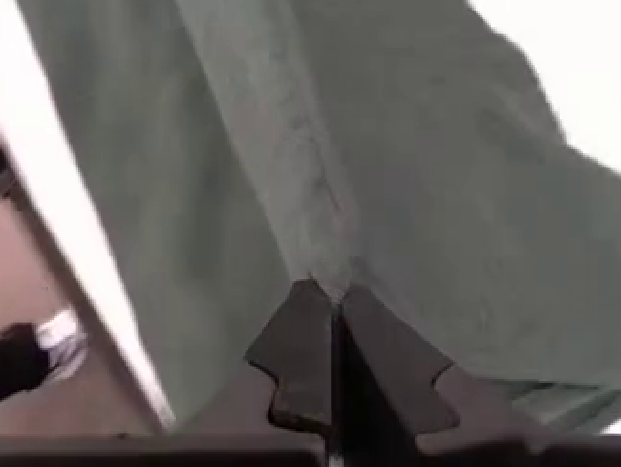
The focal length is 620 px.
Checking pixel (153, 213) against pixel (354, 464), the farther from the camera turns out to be pixel (153, 213).
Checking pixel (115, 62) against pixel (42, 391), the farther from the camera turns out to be pixel (42, 391).
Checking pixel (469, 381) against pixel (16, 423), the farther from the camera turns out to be pixel (16, 423).
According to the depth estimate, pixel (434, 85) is 10.9 inches from the camera.
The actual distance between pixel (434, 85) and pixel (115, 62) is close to 7.0 inches.
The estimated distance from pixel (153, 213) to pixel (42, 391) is 43.2 inches.
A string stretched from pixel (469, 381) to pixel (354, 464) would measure 0.9 inches.
